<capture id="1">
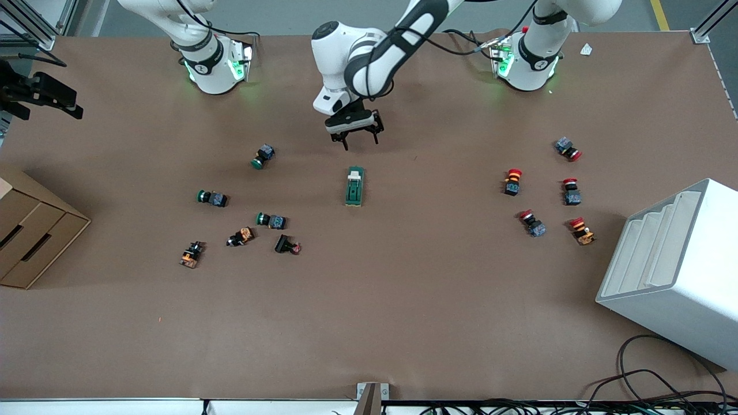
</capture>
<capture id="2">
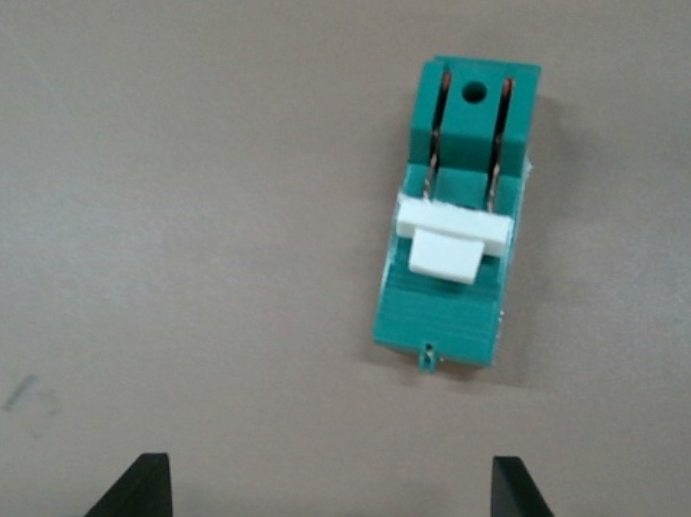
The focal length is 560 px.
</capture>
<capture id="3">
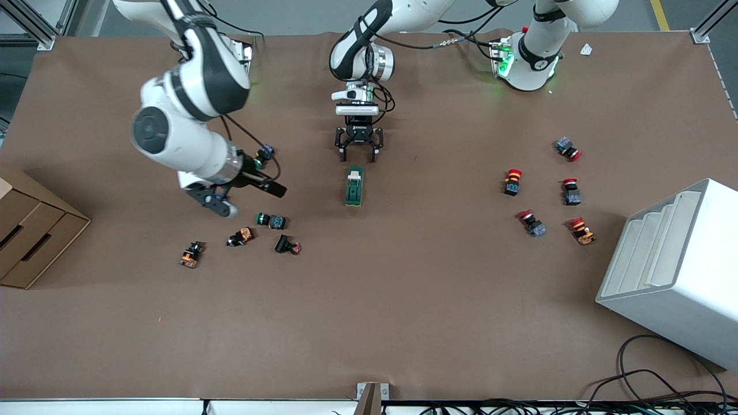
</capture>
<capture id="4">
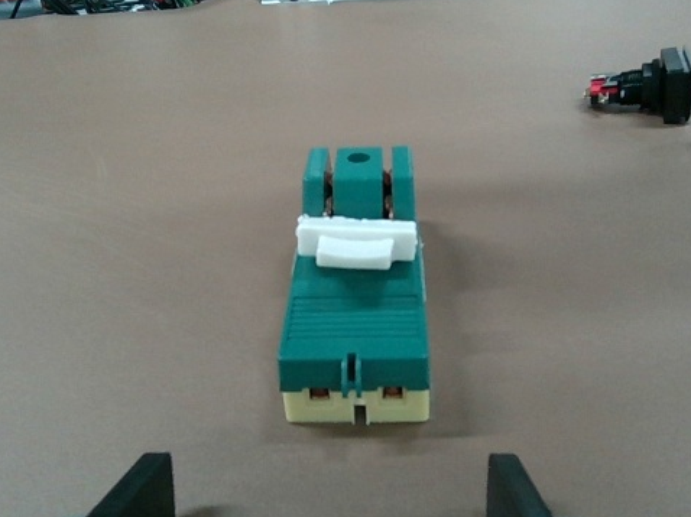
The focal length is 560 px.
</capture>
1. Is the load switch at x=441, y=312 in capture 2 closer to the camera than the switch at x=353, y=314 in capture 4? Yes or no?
No.
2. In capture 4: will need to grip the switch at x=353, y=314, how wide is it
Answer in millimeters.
43 millimetres.
